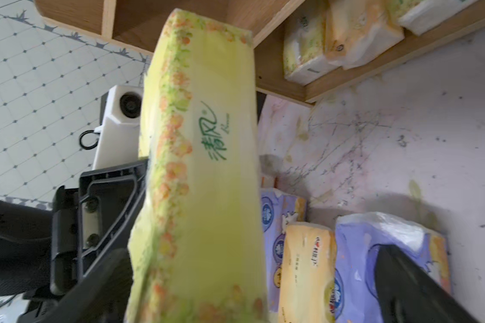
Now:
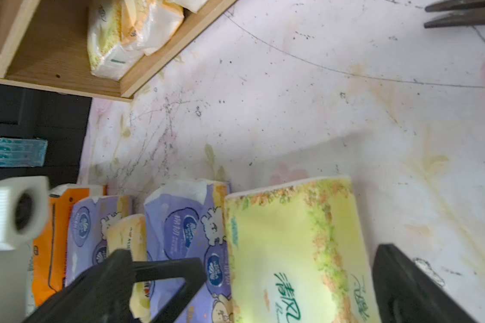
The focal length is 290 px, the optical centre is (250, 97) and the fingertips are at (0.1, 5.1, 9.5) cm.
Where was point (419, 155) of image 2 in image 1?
out of view
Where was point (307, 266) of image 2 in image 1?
out of view
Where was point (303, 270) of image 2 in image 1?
out of view
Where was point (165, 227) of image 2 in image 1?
[368, 258]
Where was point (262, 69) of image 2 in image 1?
out of view
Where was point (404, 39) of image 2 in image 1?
out of view
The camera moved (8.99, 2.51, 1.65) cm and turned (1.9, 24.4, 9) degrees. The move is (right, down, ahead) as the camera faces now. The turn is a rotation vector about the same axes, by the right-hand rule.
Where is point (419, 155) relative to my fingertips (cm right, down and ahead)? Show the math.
Same point in image 1: out of view, so can't triangulate
Depth by eye ≈ 18.3 cm
Right of the camera ≈ 10.7 cm
Down from the camera ≈ 3.4 cm
Offset = (right, down, depth) - fingertips = (10.7, 3.4, 18.3) - (0.1, 5.1, 9.5) = (10.6, -1.7, 8.8) cm
Is that point where the fingertips would close? no
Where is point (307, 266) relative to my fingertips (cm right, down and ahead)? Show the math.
Same point in image 1: out of view, so can't triangulate
Depth by eye ≈ 16.8 cm
Right of the camera ≈ 3.3 cm
Down from the camera ≈ 9.2 cm
Offset = (right, down, depth) - fingertips = (3.3, 9.2, 16.8) - (0.1, 5.1, 9.5) = (3.2, 4.1, 7.3) cm
Is that point where the fingertips would close? no
